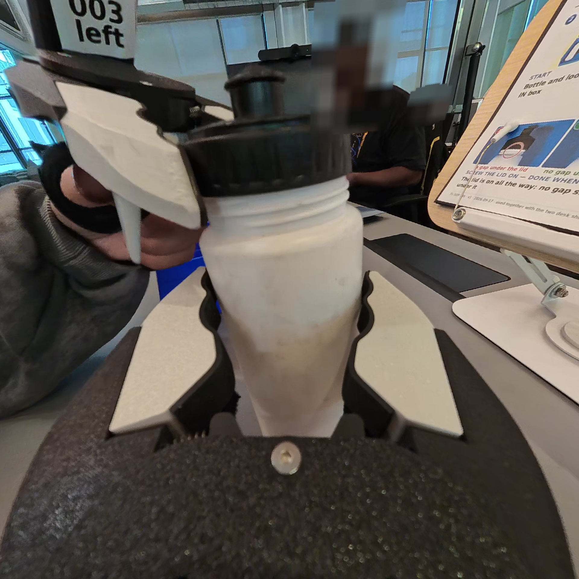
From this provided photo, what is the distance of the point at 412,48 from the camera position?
441.2 centimetres

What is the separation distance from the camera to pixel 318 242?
0.268 feet

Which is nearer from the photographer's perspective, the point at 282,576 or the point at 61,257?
the point at 282,576

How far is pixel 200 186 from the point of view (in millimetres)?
79

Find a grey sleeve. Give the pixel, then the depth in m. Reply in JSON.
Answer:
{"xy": [47, 297], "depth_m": 0.212}

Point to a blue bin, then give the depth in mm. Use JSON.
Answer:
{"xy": [175, 275], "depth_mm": 326}

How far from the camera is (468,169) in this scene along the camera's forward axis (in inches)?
10.04

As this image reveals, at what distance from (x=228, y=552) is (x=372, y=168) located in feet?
4.480

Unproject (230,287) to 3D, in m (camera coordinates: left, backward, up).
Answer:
(0.023, -0.094, 0.001)

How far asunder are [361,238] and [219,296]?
64 mm

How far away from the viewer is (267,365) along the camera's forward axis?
0.358ft

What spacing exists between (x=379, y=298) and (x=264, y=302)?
1.89 inches

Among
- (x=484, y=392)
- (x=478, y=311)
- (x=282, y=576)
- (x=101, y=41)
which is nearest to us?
(x=282, y=576)

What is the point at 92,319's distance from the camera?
23.5 cm

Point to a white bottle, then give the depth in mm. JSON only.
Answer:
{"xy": [282, 297], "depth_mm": 89}

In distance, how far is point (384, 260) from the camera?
0.468 metres

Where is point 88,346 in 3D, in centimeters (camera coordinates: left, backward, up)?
(20.2, -24.4, -5.7)

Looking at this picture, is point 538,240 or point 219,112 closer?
point 219,112

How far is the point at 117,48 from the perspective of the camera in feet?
0.464

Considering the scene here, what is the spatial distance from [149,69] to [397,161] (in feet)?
16.330
